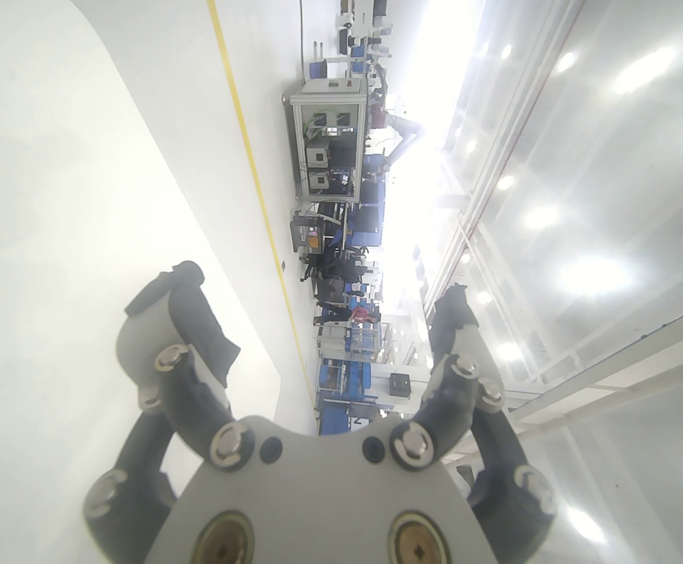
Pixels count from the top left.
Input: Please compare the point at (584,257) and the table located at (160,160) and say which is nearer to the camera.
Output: The table located at (160,160)
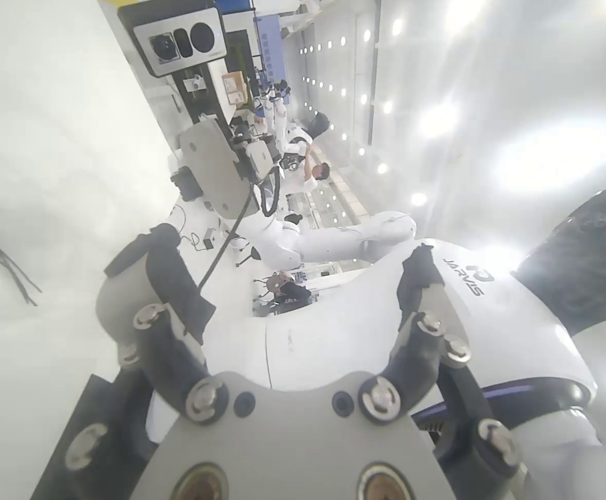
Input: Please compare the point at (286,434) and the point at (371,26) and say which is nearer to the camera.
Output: The point at (286,434)
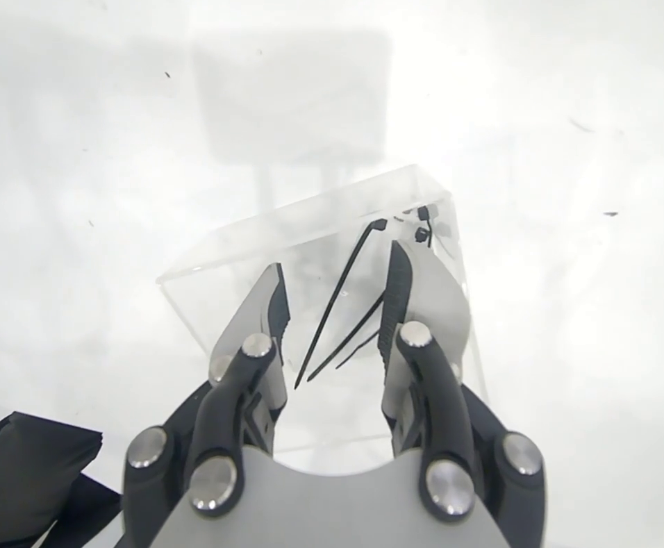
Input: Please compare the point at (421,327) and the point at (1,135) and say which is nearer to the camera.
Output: The point at (421,327)
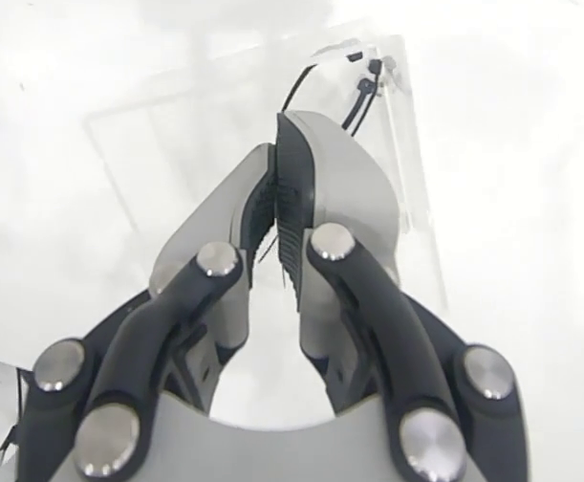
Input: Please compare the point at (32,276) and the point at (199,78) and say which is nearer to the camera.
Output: The point at (199,78)
